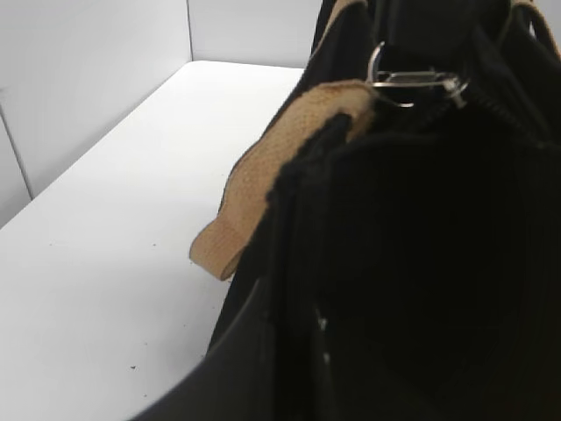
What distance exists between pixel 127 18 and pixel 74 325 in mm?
360

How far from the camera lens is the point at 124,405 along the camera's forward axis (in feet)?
0.751

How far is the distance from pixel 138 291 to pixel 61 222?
0.112m

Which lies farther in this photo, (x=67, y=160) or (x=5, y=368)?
(x=67, y=160)

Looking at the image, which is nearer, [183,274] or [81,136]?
[183,274]

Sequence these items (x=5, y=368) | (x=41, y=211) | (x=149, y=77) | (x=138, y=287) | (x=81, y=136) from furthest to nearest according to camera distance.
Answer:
1. (x=149, y=77)
2. (x=81, y=136)
3. (x=41, y=211)
4. (x=138, y=287)
5. (x=5, y=368)

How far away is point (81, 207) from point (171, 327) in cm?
16.2

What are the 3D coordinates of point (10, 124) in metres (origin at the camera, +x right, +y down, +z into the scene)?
(-0.220, -0.058, 0.354)

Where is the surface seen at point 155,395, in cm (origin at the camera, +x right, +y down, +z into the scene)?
(-6.7, 10.7, 23.4)

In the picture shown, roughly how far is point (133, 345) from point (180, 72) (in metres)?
0.478

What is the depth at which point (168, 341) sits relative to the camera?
26.2 centimetres

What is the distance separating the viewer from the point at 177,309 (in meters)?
0.283

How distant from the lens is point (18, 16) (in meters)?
0.345

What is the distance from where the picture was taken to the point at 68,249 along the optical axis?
1.081 ft

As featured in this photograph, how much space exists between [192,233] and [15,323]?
0.130 meters

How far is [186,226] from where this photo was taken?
35.4 centimetres

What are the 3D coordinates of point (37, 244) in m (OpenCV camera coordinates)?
(-0.186, 0.037, 0.333)

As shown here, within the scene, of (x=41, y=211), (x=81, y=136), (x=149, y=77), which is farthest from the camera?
(x=149, y=77)

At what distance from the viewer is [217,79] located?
63.0 cm

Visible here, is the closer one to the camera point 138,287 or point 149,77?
point 138,287

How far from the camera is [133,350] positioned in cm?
25.7

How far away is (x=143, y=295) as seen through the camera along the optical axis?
292 millimetres

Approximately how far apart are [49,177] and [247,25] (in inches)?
14.75
